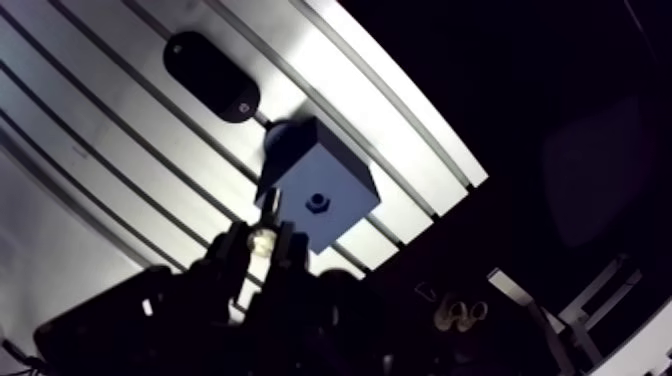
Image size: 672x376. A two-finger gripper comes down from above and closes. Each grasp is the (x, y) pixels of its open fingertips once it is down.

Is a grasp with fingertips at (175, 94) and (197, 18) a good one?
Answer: Yes

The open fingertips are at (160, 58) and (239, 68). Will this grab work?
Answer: No

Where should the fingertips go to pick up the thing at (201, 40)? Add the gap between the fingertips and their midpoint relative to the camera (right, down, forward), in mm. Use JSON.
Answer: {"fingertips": [[190, 102], [237, 49]], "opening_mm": 66, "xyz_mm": [-106, -109, 319]}

